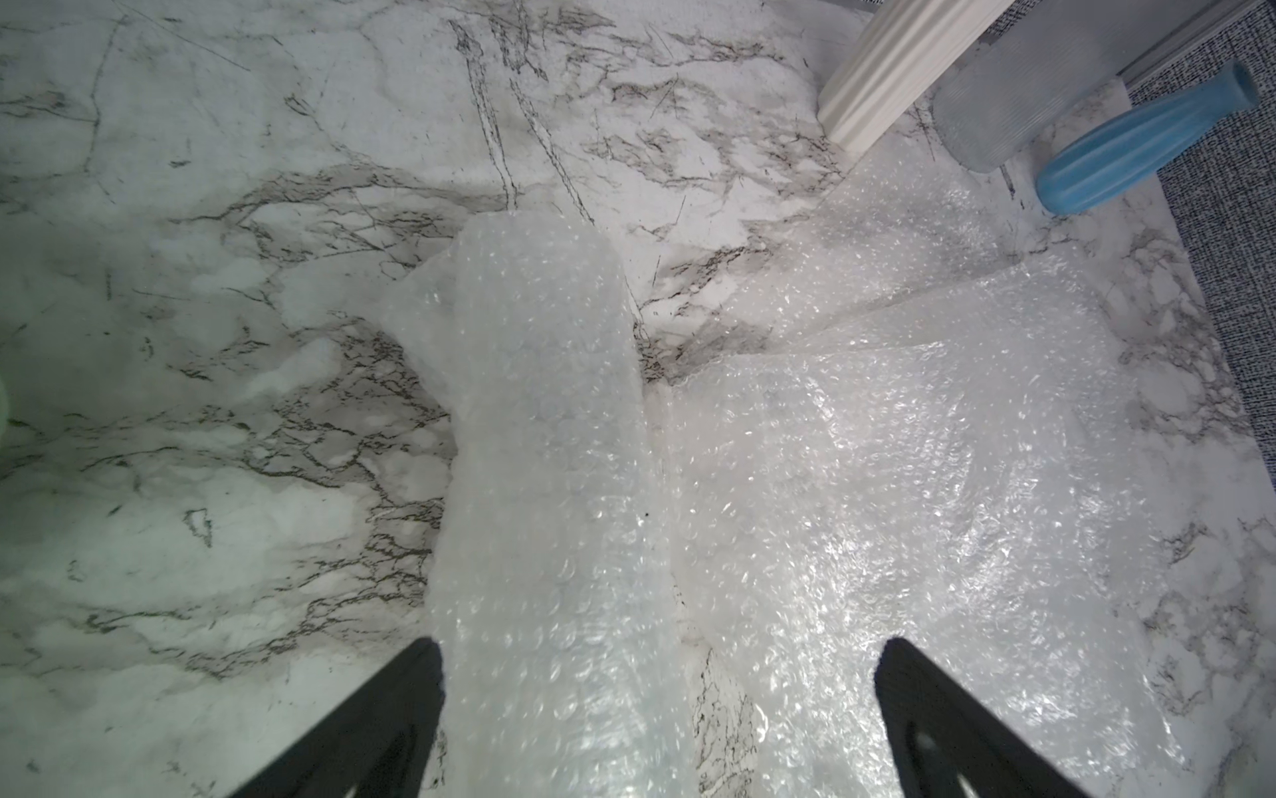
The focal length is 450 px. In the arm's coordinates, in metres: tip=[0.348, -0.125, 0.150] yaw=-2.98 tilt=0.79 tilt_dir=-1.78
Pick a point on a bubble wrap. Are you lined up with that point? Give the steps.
Bubble wrap: at (551, 580)
Where the gripper would land, going straight down: (592, 612)
Gap right in the picture ≈ -0.014 m
Gap up in the picture ≈ 0.009 m
Picture right, in the arm's axes = (cos(yaw), sin(yaw)) = (cos(-2.98), sin(-2.98)) = (-0.987, -0.161)
Picture up, in the arm's axes = (-sin(yaw), cos(yaw)) = (0.161, -0.987)
Move = gap right · picture right + gap up · picture up = -0.014 · (-0.987, -0.161) + 0.009 · (0.161, -0.987) = (0.015, -0.007) m
Goal = tip + move = (0.348, -0.125) + (0.015, -0.007) = (0.363, -0.132) m
Length of the move = √(0.015² + (-0.007)²) = 0.017 m
Lined up (within 0.02 m)? 0.017 < 0.02, so yes
